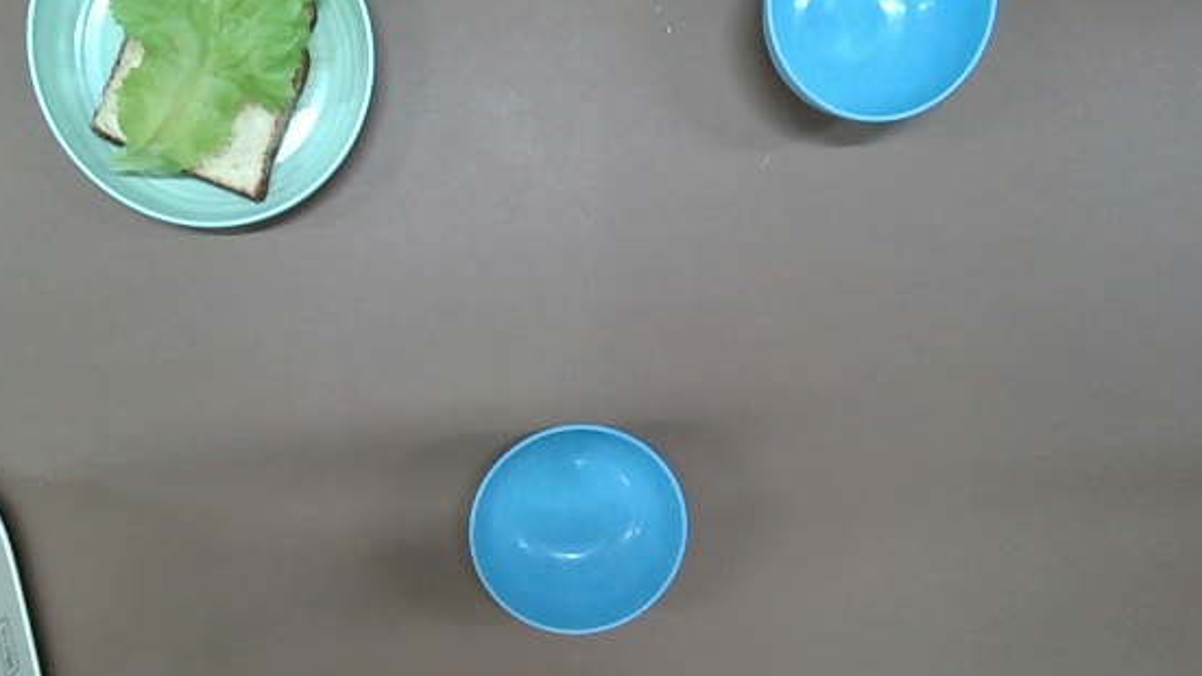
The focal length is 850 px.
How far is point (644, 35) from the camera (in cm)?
51.6
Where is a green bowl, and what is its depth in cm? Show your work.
Position in the image: (70, 29)
Endpoints: (29, 52), (374, 52)
Apparent size = 374 - 29 = 345 px
Real size ≈ 19.9 cm
Distance from the camera = focal length × real size / apparent size = 850 × 19.9 / 345 = 49.0 cm
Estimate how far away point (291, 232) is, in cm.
52.9
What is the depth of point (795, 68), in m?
0.512
